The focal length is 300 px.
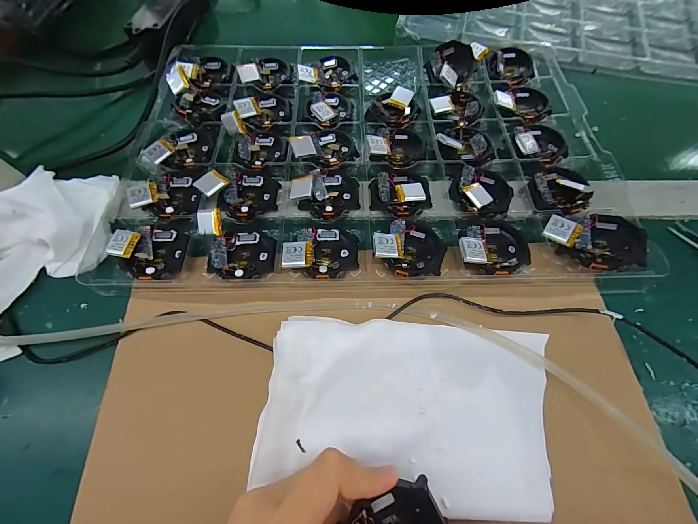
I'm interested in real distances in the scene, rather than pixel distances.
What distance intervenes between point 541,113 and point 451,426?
1.022 feet

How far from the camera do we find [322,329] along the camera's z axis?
0.216m

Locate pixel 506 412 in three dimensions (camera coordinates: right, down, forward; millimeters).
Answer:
(104, 99, 198)

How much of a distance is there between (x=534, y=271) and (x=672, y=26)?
45.7 centimetres

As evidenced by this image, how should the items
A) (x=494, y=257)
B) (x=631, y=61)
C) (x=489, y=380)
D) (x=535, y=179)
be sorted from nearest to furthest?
(x=489, y=380), (x=494, y=257), (x=535, y=179), (x=631, y=61)

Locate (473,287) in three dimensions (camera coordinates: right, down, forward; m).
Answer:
(0.099, 0.020, 0.238)

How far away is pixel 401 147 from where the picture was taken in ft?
1.001

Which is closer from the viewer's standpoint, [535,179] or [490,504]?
[490,504]

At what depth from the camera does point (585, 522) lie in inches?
6.99

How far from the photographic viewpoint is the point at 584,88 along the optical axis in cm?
52.1

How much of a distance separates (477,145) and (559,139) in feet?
0.274

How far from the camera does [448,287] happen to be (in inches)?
9.33

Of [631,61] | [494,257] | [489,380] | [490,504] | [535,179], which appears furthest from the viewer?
[631,61]

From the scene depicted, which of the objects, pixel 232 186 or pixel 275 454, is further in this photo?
pixel 232 186

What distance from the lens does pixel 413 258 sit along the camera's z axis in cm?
24.5

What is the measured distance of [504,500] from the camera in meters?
0.175

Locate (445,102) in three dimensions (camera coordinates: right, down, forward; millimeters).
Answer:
(102, -169, 318)

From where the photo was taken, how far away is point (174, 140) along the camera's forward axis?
299 millimetres

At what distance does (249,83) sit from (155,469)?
14.29 inches

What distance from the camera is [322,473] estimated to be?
13.9 centimetres

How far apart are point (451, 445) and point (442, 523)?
41 millimetres

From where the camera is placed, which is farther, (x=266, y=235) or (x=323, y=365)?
(x=266, y=235)

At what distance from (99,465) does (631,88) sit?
2.591 ft
